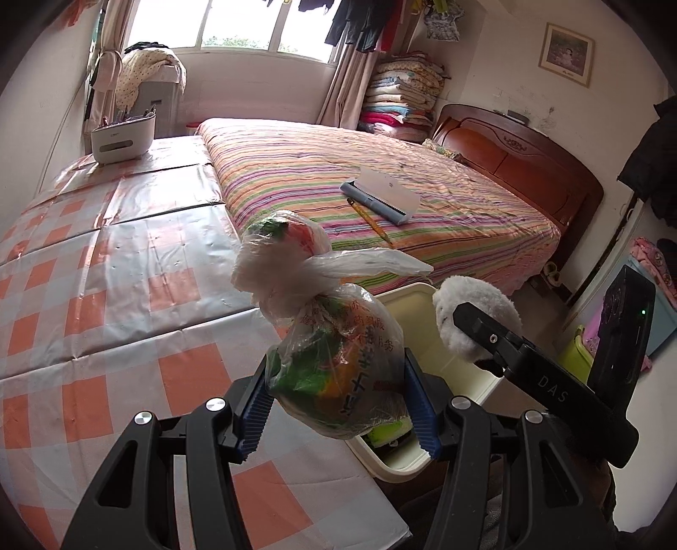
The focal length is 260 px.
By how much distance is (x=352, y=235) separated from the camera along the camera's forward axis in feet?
1.28

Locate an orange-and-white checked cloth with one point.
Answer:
(106, 296)

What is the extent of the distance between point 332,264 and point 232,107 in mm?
2733

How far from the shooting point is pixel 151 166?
1.550ft

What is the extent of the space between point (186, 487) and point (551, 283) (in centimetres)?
213.3

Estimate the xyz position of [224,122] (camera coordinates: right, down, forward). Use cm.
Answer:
(-56.2, -81.0, 99.9)

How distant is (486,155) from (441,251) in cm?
193.9

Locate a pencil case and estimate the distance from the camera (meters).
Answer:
[373, 202], 0.465 meters

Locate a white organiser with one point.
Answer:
(122,137)

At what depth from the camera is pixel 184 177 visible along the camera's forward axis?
0.45 m

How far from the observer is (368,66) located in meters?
1.97

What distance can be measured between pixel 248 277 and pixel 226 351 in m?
0.12

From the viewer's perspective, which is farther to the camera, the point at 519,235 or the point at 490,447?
the point at 519,235

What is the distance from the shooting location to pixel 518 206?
125.5 cm

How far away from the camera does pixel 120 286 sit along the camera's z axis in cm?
21.4

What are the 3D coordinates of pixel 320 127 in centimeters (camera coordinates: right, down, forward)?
(-10.3, -89.6, 126.0)

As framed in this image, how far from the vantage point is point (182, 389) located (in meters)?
0.17

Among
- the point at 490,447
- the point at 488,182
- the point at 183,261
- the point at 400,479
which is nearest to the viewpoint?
the point at 490,447

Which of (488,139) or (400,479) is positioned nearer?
(400,479)

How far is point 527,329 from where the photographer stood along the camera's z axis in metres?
1.16

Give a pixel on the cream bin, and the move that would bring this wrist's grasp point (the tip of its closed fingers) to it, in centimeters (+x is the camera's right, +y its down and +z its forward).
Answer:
(406, 302), offset (8.7, -1.6, 19.5)
